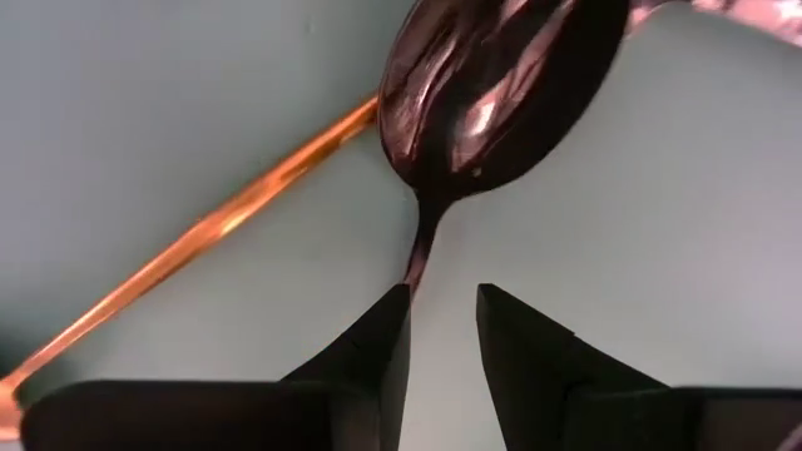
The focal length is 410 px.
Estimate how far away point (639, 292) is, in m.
0.128
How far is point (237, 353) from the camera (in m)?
0.130
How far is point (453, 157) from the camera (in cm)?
9.0
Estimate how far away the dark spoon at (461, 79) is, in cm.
8.8
